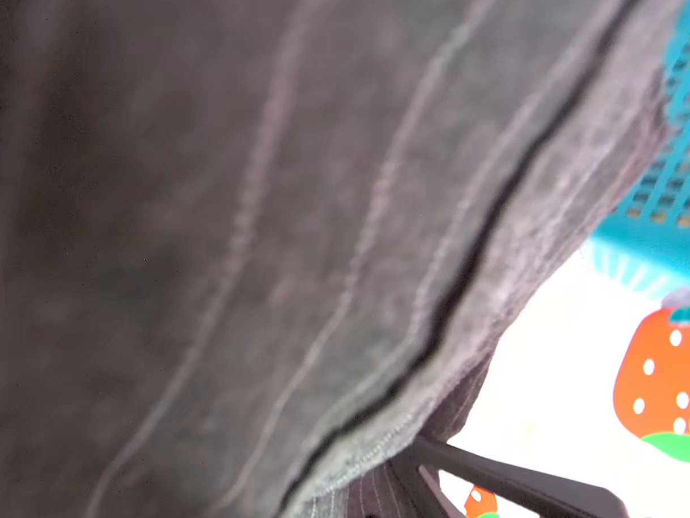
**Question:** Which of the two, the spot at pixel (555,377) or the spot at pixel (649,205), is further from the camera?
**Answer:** the spot at pixel (555,377)

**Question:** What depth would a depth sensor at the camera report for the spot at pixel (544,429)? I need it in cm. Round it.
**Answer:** 60 cm

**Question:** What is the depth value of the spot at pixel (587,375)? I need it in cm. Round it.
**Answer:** 58 cm

